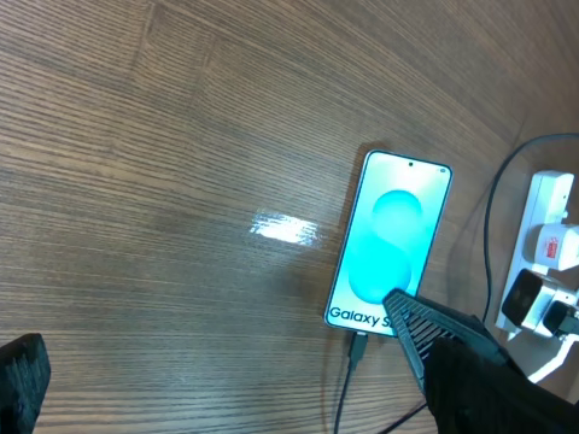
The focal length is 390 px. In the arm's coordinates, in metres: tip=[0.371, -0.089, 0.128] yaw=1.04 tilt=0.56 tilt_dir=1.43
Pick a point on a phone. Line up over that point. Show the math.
Phone: at (404, 185)
Going straight down, the gripper lands at: (109, 221)
Error right in the picture ≈ 0.223 m
Error up in the picture ≈ 0.007 m
Picture right, in the arm's axes = (cos(yaw), sin(yaw)) = (cos(1.04), sin(1.04)) = (0.506, 0.862)
Picture up, in the arm's axes = (-sin(yaw), cos(yaw)) = (-0.862, 0.506)
Move = error right × picture right + error up × picture up = 0.223 × (0.506, 0.862) + 0.007 × (-0.862, 0.506) = (0.107, 0.196) m
Target = tip + move = (0.371, -0.089) + (0.107, 0.196) = (0.478, 0.107) m
Distance to move = √(0.107² + 0.196²) = 0.223 m
Lined up to begin with (within 0.02 m)? 0.223 ≥ 0.02, so no
